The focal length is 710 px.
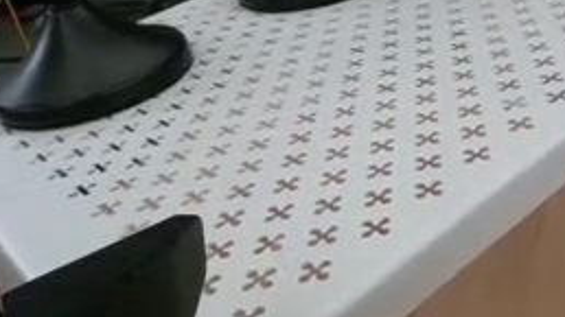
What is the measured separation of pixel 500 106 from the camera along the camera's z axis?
17.4 centimetres

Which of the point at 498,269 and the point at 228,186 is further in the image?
the point at 498,269

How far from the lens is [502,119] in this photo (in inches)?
6.60

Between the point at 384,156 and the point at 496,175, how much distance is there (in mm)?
30

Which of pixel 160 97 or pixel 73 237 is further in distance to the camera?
pixel 160 97

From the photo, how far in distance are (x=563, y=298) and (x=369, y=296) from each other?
8.30 inches

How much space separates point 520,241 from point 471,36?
15.8cm

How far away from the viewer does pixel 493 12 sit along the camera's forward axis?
0.771 feet

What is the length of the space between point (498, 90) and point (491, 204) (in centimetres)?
4.8

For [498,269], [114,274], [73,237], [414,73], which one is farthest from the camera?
[498,269]

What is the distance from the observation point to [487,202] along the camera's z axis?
5.64 inches

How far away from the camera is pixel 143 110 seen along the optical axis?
234mm

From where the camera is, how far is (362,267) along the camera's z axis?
0.134m

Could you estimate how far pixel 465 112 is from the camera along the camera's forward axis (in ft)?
0.579

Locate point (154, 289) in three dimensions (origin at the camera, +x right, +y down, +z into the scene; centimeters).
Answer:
(-1.6, 1.7, 9.4)

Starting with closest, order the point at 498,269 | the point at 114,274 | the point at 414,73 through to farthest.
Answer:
the point at 114,274 → the point at 414,73 → the point at 498,269

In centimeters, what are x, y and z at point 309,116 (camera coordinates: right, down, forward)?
(0.8, -1.2, 20.2)

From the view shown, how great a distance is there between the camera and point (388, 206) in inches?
5.85

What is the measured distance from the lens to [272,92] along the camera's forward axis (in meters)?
0.222

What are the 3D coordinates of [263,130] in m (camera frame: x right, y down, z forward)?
(-0.004, -0.008, 0.201)

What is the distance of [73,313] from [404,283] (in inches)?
2.82

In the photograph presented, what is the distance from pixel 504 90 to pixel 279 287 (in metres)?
0.085
